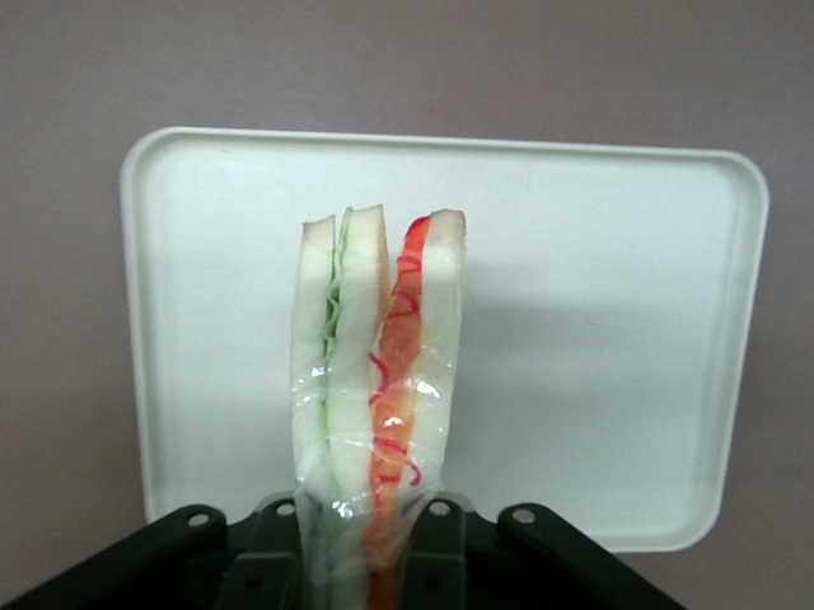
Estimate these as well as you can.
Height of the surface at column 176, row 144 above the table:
0 millimeters
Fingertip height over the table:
151 millimeters
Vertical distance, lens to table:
303 millimeters
